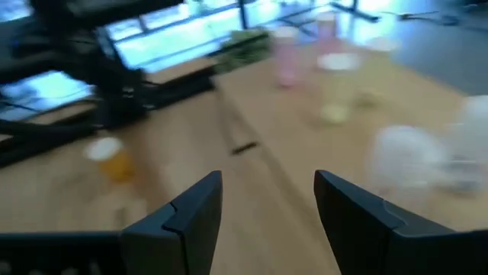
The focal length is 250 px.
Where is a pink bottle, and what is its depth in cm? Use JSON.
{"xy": [285, 33], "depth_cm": 24.6}
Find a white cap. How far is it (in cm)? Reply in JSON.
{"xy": [102, 149], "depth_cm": 37.6}
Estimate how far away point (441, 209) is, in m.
0.16
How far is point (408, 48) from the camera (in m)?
2.14
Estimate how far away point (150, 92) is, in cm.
54.3
